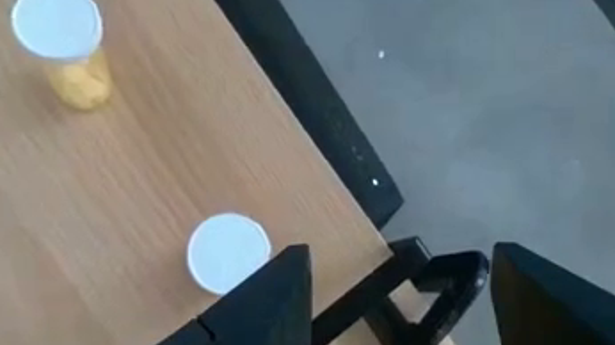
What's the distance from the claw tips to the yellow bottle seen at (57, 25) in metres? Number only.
0.146
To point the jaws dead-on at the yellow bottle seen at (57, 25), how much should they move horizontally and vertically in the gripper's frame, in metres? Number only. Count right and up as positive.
-0.107, 0.034
